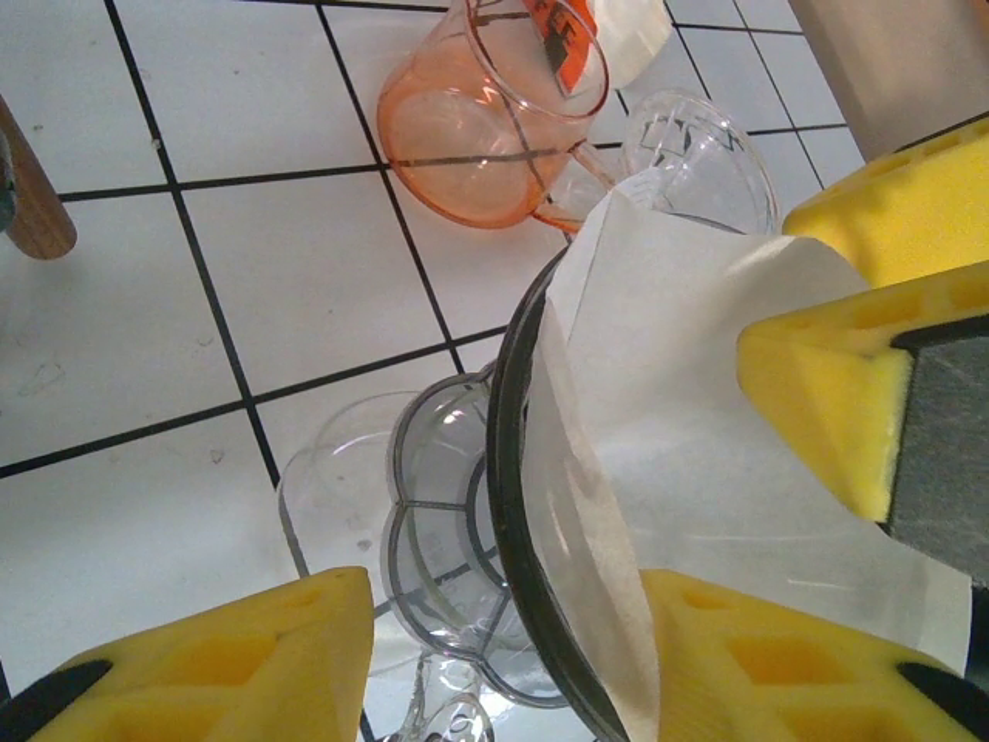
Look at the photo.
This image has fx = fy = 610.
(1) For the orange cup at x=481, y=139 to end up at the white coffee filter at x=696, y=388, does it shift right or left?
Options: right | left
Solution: right
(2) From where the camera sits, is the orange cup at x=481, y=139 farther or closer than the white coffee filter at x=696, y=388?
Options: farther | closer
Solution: farther
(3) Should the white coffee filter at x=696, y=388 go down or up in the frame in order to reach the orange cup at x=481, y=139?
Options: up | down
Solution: up
